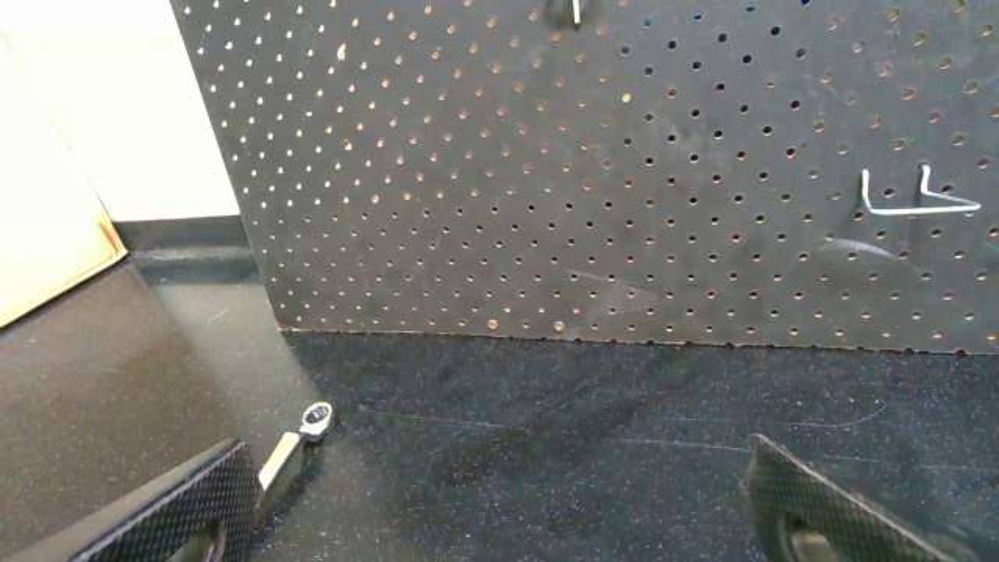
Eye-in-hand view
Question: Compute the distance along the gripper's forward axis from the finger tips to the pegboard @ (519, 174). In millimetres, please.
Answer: 265 millimetres

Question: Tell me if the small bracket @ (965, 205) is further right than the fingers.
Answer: yes

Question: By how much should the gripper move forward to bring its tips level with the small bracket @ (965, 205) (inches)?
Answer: 8.1 inches

